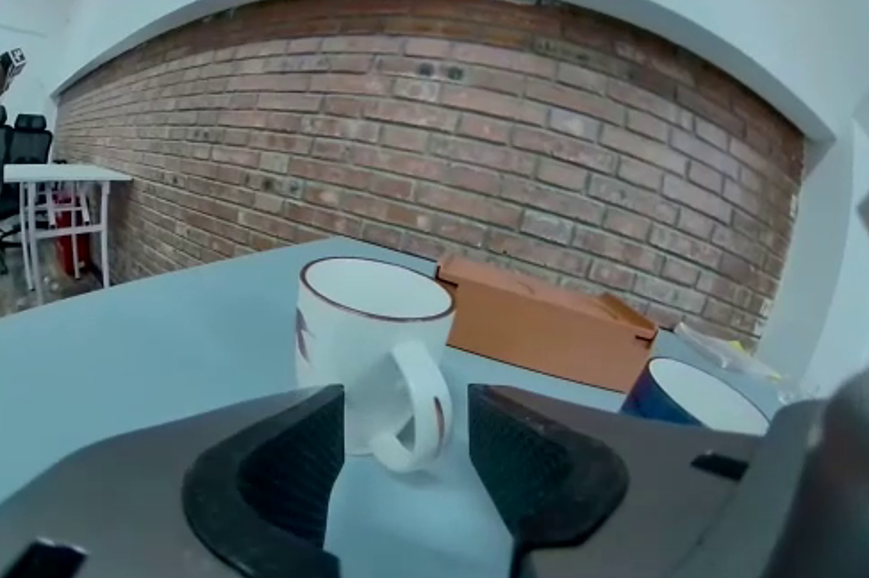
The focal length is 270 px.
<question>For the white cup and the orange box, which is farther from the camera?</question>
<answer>The orange box is the farther one.</answer>
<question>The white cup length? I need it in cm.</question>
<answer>It's 10.6 cm long.</answer>
